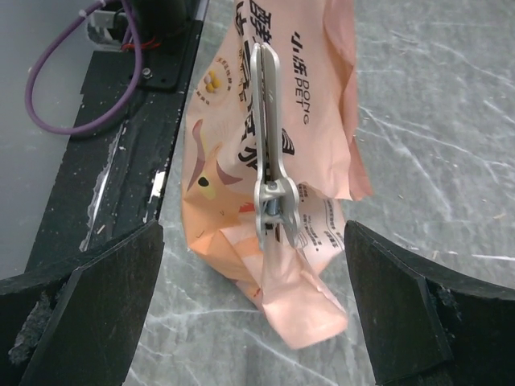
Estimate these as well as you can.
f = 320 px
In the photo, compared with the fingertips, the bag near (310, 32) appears higher.
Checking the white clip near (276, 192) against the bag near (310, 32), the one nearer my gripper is the white clip.
